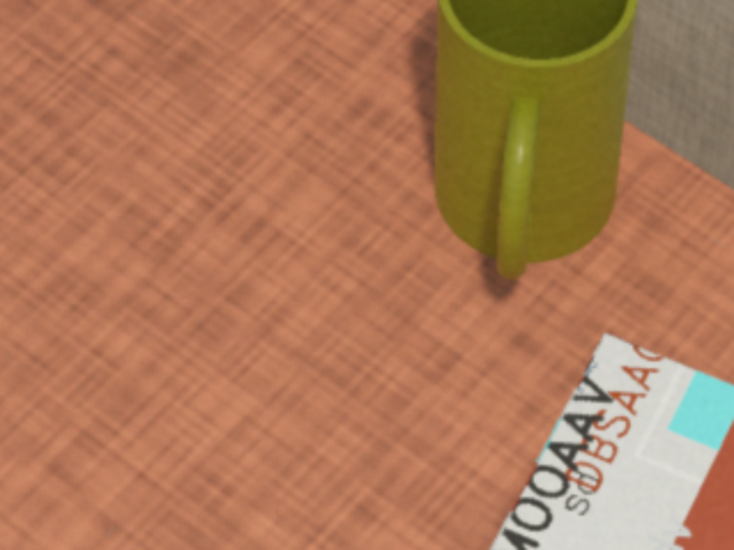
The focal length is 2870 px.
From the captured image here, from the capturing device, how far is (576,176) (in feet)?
3.188

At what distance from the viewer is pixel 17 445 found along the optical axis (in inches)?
38.28

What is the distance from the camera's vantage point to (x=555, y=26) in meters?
0.996

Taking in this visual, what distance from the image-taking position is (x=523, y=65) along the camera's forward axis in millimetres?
916

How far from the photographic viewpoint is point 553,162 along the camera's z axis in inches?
37.80

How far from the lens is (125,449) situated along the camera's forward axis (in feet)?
3.186

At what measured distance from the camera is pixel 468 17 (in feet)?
3.212

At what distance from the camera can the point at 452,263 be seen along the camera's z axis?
1011mm
